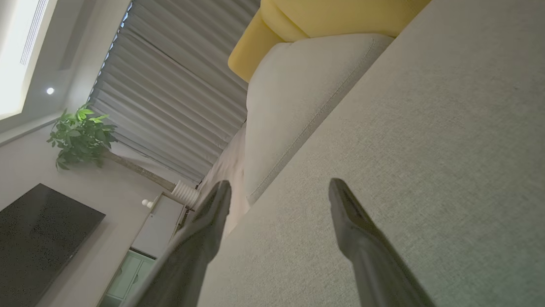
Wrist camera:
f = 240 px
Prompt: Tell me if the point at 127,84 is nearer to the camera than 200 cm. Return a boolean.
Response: false

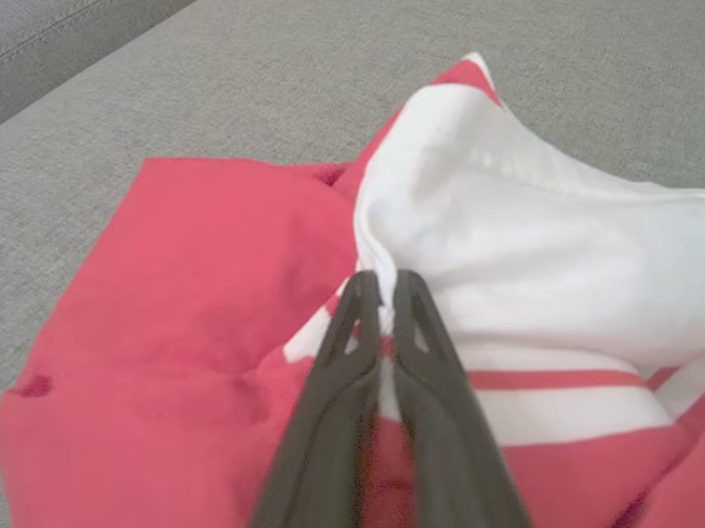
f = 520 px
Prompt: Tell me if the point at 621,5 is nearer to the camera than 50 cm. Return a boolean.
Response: true

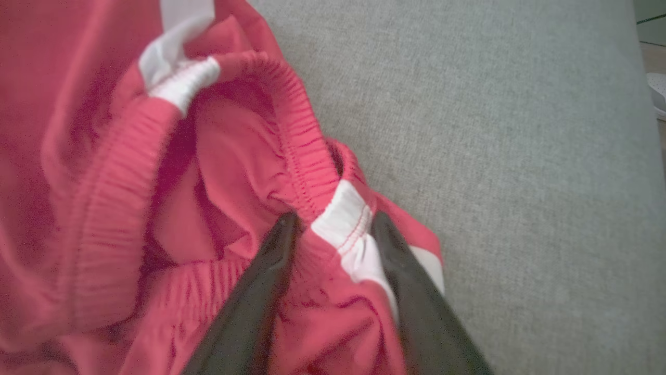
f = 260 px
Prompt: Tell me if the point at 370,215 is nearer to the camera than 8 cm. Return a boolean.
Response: false

